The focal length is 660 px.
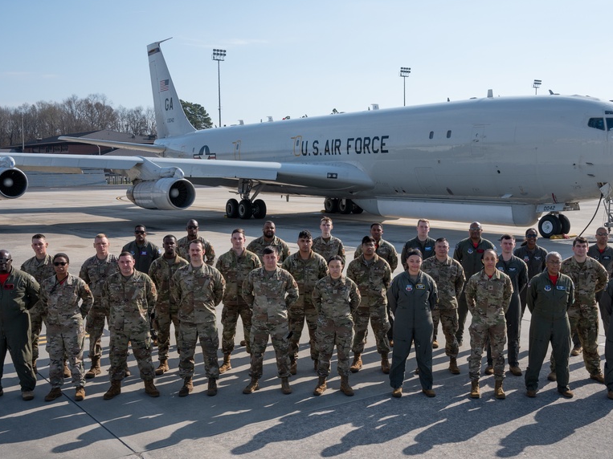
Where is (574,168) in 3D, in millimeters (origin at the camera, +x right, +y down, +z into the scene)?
(7255, -1640, 17734)

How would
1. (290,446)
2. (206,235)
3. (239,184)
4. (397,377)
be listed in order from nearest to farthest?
(290,446)
(397,377)
(206,235)
(239,184)

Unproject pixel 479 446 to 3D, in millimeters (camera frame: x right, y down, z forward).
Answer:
(1470, 1850, 5592)

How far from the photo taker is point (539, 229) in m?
19.6

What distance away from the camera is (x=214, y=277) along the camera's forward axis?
24.1ft

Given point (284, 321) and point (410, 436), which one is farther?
point (284, 321)

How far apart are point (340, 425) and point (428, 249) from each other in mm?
3756

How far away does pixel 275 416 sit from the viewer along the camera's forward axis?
6.35m

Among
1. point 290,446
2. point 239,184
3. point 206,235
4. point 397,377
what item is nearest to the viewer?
point 290,446

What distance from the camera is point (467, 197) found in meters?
20.8

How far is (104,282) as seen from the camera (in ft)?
24.1

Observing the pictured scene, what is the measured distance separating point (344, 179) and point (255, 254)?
15.5 m

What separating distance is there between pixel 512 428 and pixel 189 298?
3507 millimetres

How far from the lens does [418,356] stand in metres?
6.90

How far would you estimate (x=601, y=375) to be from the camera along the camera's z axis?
23.9ft

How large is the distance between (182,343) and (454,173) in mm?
14858

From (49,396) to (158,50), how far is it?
100 ft

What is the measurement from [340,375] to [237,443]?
1.82 m

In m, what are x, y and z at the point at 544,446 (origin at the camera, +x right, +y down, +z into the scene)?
(2.02, 1.85, 5.56)

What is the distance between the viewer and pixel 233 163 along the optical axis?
976 inches

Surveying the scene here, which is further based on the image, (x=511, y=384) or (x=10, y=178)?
(x=10, y=178)

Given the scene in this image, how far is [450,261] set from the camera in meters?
8.05

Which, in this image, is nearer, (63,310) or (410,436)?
(410,436)
